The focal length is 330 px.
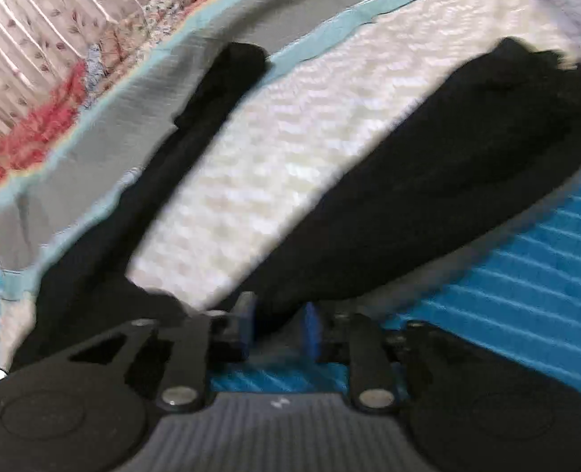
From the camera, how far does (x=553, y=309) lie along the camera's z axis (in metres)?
0.12

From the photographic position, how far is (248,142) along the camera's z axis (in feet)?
1.11

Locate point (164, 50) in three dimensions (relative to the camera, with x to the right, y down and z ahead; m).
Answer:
(-0.260, -0.384, 0.584)

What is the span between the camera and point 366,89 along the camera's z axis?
27.2cm

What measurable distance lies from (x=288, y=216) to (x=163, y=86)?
523 mm

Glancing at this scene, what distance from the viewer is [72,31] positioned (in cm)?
96.3

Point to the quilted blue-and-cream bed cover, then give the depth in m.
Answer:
(285,166), 0.279 m

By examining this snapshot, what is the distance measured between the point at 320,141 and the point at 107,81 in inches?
33.72

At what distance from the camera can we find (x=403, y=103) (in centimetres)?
23.7

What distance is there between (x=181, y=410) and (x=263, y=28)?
61.4 cm

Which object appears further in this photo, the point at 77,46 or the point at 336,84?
the point at 77,46

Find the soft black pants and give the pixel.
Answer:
(442,184)

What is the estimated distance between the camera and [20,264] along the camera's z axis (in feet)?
2.29

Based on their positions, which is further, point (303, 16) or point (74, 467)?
point (303, 16)

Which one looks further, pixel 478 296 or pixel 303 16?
pixel 303 16

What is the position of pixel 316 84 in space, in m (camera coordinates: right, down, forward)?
(0.028, -0.156, 0.322)

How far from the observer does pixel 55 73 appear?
1.06 m

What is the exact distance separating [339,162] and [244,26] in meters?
0.46

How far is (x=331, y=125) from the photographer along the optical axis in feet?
0.89
